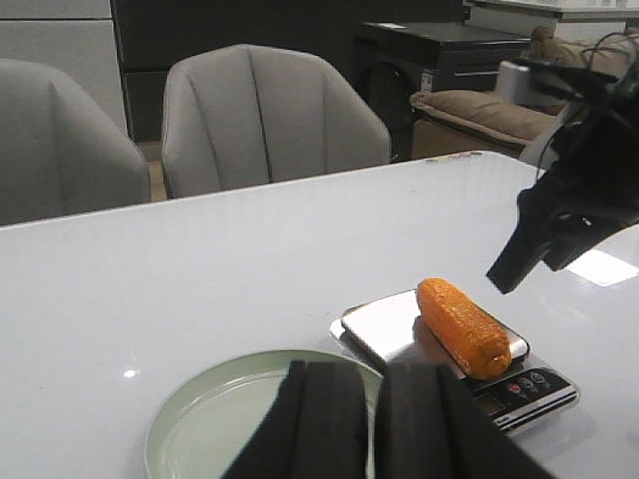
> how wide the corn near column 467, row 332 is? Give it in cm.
4.4 cm
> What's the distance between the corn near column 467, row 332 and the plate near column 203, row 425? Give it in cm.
22.4 cm
